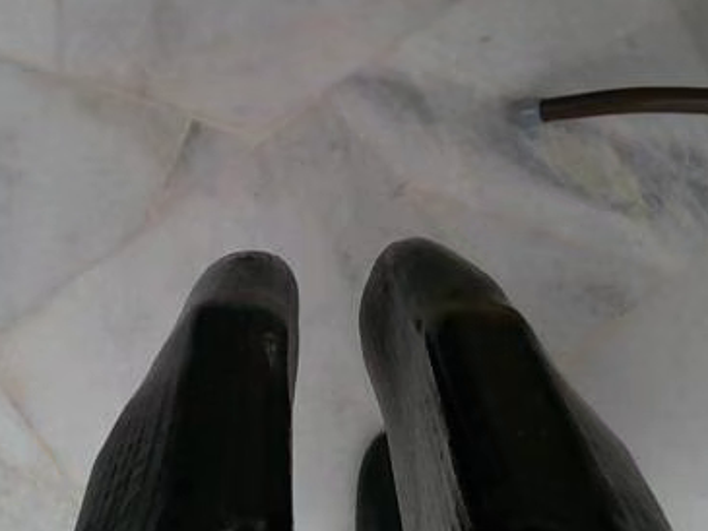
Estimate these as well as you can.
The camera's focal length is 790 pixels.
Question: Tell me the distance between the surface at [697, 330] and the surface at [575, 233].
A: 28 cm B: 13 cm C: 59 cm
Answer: B: 13 cm

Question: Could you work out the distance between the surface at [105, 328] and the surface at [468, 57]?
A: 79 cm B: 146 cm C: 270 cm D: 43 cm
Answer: D: 43 cm

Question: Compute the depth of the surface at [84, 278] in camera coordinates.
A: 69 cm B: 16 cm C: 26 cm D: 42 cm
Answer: A: 69 cm

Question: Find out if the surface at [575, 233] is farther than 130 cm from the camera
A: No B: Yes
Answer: A: No

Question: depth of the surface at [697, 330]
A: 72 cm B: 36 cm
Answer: A: 72 cm

